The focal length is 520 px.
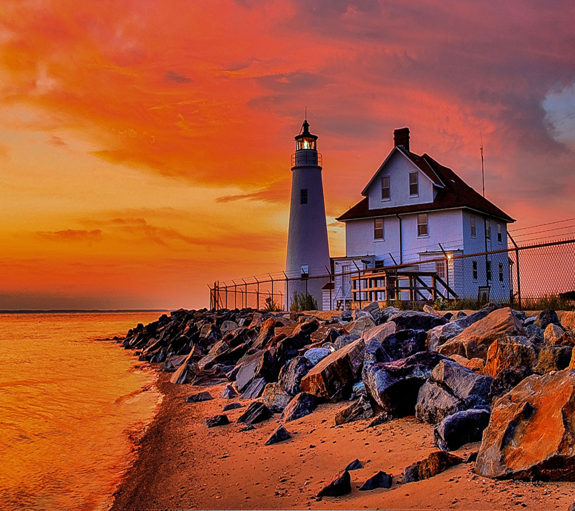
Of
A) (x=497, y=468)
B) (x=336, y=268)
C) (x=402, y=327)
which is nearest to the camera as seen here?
(x=497, y=468)

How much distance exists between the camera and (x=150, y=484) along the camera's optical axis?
564 cm

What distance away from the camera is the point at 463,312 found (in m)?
10.4

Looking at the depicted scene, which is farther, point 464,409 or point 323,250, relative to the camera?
point 323,250

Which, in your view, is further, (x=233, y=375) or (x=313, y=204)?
(x=313, y=204)

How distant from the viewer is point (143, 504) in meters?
5.07

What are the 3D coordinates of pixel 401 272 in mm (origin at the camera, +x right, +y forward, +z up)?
(4302, 19516, -655)

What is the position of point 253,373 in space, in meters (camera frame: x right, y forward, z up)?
(-0.63, 9.64, -2.20)

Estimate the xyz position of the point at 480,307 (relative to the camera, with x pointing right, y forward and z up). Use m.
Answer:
(5.31, 14.20, -1.44)

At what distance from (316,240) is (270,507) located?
29369mm

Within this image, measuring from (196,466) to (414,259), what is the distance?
85.0 feet

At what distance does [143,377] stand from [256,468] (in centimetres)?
1025

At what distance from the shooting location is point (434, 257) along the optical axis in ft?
97.1

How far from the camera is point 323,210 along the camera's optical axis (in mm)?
34031

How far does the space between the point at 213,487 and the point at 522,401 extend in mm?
3009

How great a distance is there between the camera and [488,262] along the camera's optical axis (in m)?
31.7

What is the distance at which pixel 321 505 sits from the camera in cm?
402

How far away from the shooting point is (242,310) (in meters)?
29.3

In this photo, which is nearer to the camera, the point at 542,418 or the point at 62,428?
the point at 542,418

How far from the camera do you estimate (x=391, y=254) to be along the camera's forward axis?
31.3 metres

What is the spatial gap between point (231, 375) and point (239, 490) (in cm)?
638

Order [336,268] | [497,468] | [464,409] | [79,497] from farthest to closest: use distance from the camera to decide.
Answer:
1. [336,268]
2. [79,497]
3. [464,409]
4. [497,468]

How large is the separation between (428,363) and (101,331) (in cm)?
4234
